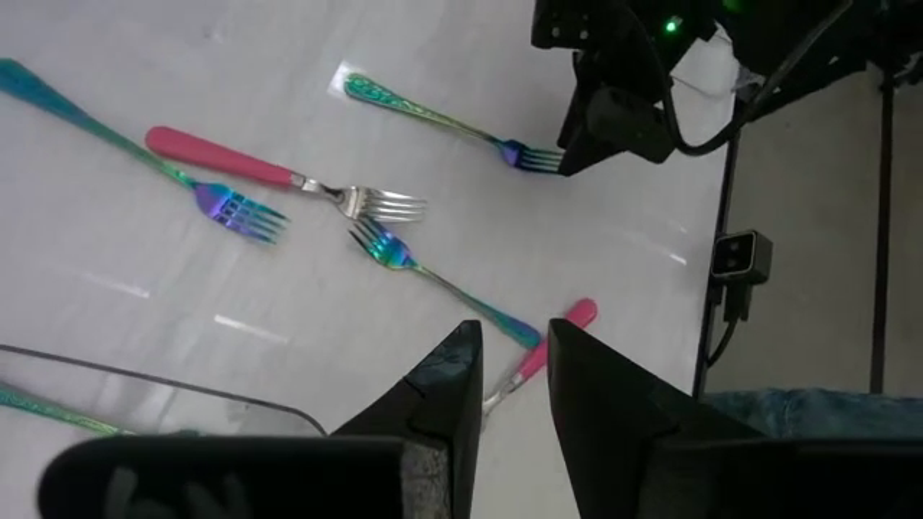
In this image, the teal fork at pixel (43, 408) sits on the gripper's left.
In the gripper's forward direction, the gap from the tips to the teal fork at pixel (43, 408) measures 12.2 cm.
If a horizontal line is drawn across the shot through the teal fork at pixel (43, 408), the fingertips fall above it.
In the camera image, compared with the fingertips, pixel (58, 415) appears lower.
